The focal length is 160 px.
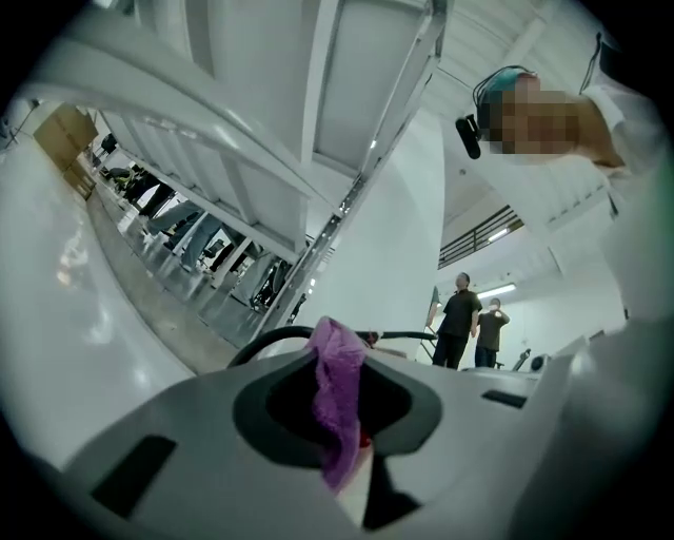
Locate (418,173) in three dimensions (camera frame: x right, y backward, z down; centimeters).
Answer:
(25.8, -42.3, -30.1)

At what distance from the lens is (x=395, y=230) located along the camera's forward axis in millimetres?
316

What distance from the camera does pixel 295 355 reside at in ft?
0.292

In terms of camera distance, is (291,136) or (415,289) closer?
(291,136)

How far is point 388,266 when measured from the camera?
0.932 feet

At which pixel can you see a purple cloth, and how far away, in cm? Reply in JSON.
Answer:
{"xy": [338, 389], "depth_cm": 8.7}

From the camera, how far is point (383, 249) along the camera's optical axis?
0.965 feet

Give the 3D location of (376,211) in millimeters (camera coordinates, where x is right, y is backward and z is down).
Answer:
(85, -321, -123)

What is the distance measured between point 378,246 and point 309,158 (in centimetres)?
19.1

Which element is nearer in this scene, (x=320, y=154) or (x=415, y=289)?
(x=415, y=289)

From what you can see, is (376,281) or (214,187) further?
(214,187)

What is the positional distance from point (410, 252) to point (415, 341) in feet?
0.563

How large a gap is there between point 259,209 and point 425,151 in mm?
663

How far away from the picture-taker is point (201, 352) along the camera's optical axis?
29.7 centimetres

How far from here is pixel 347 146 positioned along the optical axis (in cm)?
48.7

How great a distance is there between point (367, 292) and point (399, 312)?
0.070 m

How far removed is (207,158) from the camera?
0.251m

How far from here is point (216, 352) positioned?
0.306 meters
